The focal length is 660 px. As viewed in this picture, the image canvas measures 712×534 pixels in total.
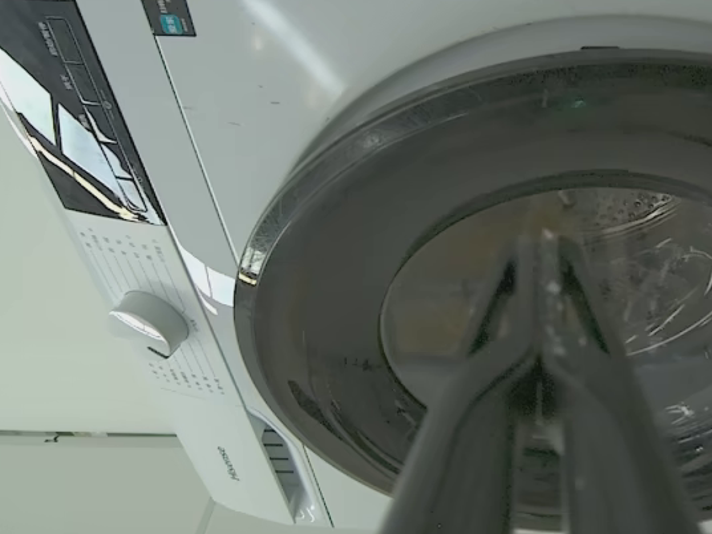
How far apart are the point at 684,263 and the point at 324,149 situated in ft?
0.925

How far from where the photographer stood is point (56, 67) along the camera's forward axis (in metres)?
0.424

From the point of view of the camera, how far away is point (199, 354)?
561 millimetres

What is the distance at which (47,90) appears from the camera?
43.5cm

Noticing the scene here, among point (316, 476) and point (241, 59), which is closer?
point (241, 59)

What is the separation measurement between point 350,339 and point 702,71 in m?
0.289

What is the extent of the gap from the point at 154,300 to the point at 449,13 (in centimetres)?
32.1

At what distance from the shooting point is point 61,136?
0.453 metres

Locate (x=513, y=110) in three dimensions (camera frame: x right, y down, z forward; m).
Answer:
(0.073, -0.074, 0.297)

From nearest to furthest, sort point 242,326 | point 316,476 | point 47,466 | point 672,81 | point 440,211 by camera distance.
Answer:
point 672,81
point 440,211
point 242,326
point 316,476
point 47,466

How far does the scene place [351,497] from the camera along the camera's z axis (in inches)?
24.96

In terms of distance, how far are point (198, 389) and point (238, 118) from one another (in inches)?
10.70

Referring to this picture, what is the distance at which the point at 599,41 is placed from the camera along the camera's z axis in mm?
301

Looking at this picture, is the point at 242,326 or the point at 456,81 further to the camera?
the point at 242,326

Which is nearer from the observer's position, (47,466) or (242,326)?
(242,326)

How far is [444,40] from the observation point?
0.338 meters

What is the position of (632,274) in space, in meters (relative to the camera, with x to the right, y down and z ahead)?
(0.212, 0.007, 0.475)

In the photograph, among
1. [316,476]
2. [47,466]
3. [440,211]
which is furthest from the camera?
[47,466]

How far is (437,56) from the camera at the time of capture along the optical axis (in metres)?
0.347

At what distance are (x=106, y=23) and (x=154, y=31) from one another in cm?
2.8

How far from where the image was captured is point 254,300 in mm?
419

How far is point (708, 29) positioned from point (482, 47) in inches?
4.68

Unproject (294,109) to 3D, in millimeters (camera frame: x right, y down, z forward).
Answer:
(-34, -91, 387)
